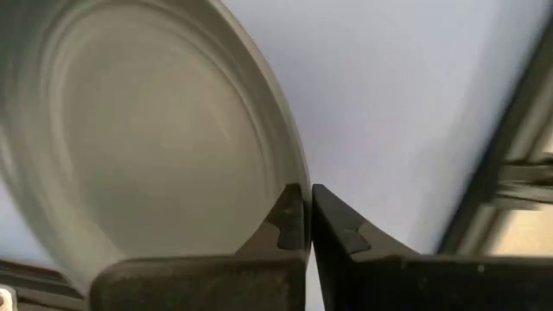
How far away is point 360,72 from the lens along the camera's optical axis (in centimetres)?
16.8

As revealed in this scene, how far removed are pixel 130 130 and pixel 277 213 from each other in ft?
0.287

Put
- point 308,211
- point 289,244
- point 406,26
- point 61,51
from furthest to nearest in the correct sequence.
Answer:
point 406,26
point 61,51
point 308,211
point 289,244

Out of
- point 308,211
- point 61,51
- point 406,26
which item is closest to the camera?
point 308,211

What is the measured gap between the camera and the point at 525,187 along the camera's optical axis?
0.167 m

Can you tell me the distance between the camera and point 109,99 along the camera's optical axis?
12.7 centimetres

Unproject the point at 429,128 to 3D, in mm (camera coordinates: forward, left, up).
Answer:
(178, -99, 17)

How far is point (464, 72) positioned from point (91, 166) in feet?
0.707

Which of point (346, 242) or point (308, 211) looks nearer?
point (346, 242)

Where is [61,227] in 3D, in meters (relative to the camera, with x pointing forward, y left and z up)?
(0.145, 0.111, -0.038)

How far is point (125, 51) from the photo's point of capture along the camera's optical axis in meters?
0.117

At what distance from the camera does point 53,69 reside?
0.127 m

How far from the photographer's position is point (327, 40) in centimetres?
16.2

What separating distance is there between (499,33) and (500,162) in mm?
77

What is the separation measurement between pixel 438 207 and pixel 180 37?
0.635 ft

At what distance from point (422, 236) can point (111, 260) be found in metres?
0.202

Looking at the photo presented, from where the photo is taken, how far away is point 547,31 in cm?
16.0

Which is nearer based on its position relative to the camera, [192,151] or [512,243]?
[192,151]

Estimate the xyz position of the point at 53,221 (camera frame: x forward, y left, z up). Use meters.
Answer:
(0.145, 0.115, -0.035)

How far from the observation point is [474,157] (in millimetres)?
184

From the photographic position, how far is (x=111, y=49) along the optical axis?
0.389 ft

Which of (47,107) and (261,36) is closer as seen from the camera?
(47,107)

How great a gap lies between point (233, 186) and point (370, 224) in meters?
0.066
